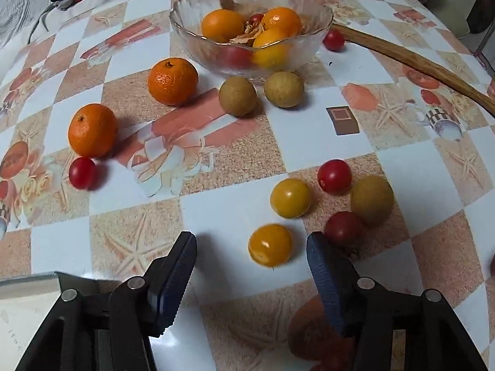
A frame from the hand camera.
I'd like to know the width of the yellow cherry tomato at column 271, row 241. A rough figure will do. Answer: 21 mm, roughly.
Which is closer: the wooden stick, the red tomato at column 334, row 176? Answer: The red tomato is closer.
